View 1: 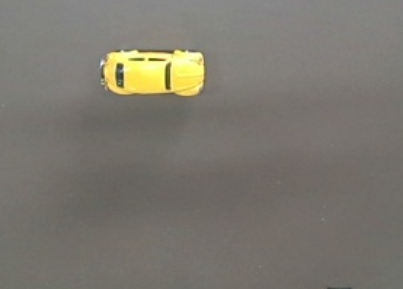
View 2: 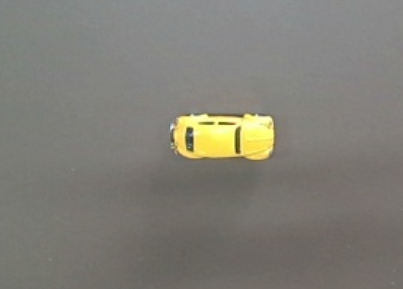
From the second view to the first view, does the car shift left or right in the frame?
left
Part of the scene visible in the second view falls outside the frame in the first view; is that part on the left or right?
left
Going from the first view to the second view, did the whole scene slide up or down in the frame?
down
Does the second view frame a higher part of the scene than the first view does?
yes
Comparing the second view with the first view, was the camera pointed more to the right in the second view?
no
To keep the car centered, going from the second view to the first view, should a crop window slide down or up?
up
